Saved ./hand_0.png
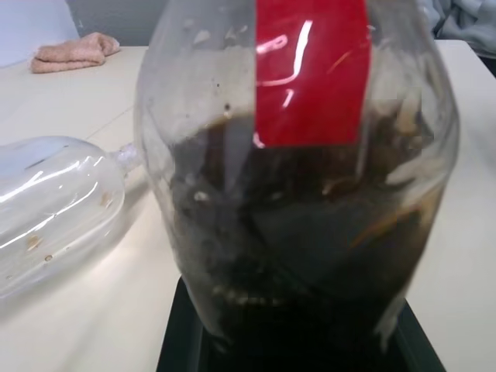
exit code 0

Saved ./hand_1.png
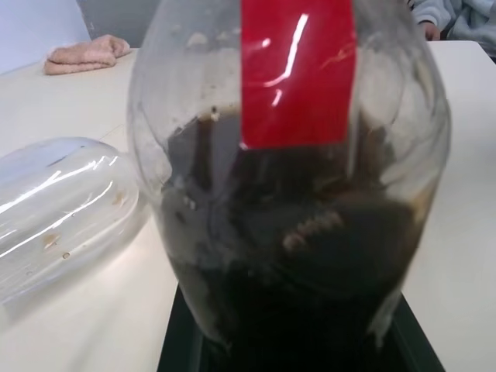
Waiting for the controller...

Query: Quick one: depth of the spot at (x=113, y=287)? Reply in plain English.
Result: It's 0.172 m away.
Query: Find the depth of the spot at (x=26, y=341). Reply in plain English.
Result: Roughly 0.150 m.
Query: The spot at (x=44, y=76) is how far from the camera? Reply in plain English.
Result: It's about 0.555 m away.
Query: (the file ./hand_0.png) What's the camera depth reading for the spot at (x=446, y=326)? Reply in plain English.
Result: 0.134 m, roughly.
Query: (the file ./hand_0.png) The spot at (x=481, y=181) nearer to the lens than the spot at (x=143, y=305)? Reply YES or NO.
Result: NO.
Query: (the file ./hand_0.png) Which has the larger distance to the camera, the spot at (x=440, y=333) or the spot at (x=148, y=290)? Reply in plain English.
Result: The spot at (x=148, y=290).
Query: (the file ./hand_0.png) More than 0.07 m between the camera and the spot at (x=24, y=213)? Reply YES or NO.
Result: YES.
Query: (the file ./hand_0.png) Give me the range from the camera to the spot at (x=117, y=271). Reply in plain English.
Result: It's roughly 0.175 m from the lens.
